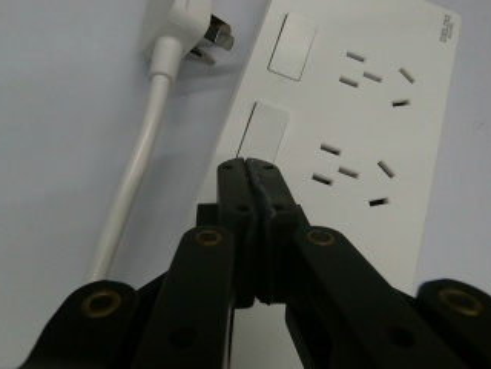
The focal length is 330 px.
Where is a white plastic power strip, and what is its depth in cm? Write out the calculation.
Position in the image: (336, 113)
Opposite edges: (241, 83), (434, 153)
Size in the image = √((434 - 241)² + (153 - 83)²) = 205 px
Physical size ≈ 8.3 cm
Distance = focal length × physical size / size in the image = 330 × 8.3 / 205 = 13.4 cm
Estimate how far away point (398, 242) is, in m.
0.124
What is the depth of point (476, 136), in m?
0.167
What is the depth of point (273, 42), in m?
0.137
